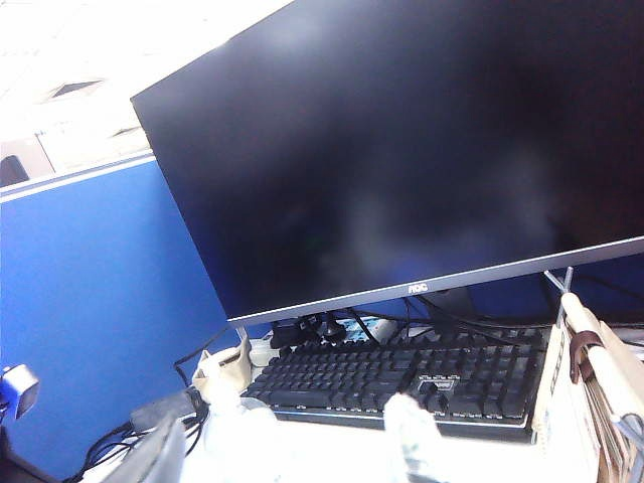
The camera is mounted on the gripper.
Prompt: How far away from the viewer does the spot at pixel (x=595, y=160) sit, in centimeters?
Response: Around 43.5 centimeters.

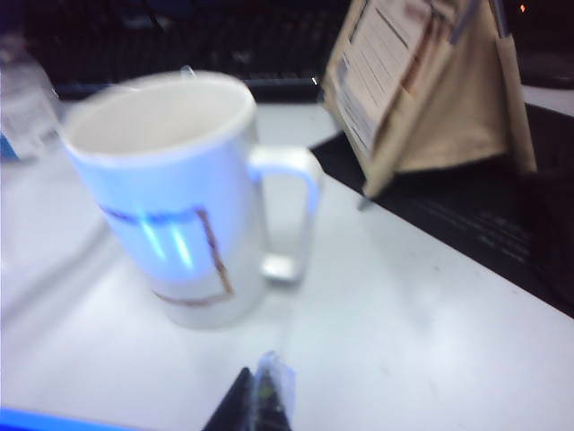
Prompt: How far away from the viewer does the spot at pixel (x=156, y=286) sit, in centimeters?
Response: Around 21.5 centimeters.

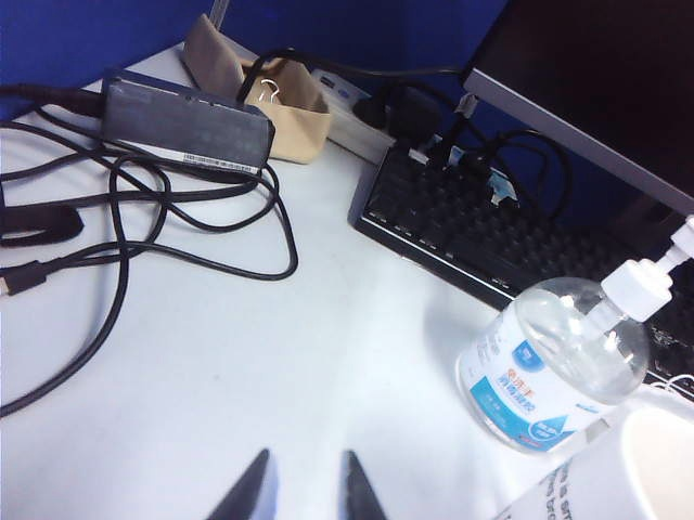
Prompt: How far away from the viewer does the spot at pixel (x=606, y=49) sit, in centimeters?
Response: Around 35.2 centimeters.

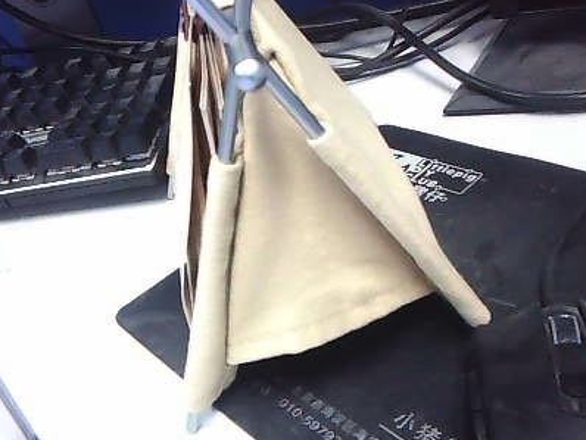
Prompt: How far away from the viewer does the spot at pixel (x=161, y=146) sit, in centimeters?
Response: Around 40.4 centimeters.

